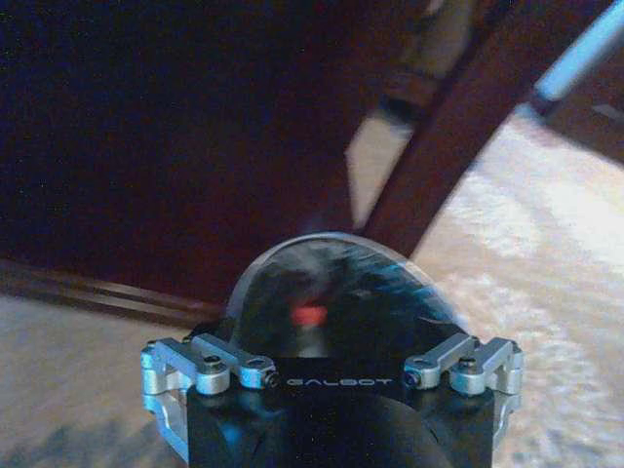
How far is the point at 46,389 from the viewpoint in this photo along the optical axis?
439 mm

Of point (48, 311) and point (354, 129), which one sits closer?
point (48, 311)

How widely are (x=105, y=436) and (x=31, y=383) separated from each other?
107 millimetres

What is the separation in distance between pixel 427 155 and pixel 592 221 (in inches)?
48.44

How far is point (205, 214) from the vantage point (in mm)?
596

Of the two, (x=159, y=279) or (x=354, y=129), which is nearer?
(x=159, y=279)

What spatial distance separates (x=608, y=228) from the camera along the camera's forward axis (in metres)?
1.310

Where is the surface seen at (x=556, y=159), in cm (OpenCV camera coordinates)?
(100.7, -31.2, 153.6)

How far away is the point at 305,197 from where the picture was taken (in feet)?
2.314

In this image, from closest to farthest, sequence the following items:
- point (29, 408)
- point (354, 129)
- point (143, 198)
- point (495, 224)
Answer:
1. point (29, 408)
2. point (143, 198)
3. point (354, 129)
4. point (495, 224)

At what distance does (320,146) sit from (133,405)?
57.7 centimetres

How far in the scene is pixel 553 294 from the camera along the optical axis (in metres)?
0.931

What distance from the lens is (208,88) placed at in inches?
27.93

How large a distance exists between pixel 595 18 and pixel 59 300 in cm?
65.0

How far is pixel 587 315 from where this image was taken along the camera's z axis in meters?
0.934

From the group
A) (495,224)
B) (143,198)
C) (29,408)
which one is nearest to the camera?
(29,408)

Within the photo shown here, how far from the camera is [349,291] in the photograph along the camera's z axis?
40.6 cm

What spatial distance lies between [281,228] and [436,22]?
2.393 feet

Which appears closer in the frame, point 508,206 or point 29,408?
point 29,408

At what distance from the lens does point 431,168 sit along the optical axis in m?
0.408

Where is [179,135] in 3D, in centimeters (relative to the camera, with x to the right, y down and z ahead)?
(-23.1, -18.2, 68.1)

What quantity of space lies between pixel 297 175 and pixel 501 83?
17.31 inches

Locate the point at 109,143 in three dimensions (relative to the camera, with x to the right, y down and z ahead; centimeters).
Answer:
(-32.0, -14.9, 60.8)
